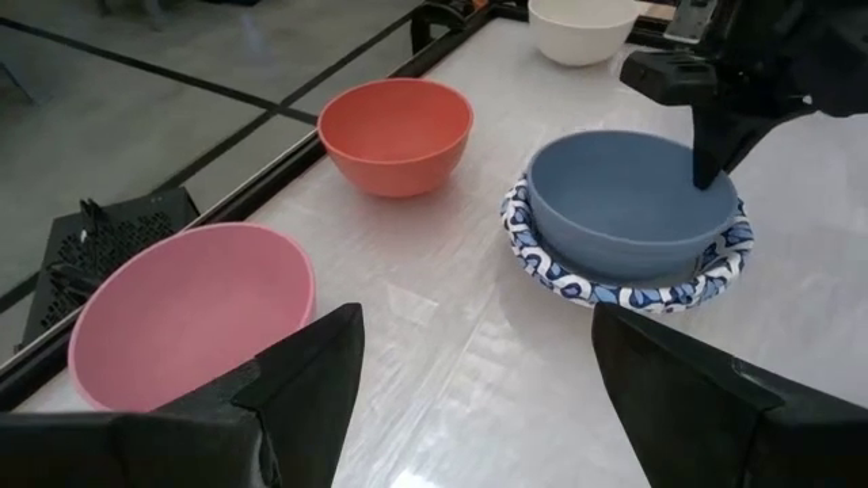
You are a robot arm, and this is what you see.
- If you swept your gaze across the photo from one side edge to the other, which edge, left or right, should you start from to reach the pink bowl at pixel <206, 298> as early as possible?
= left
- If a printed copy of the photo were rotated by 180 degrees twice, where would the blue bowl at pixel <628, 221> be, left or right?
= right
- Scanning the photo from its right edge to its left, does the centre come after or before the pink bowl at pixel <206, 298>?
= before
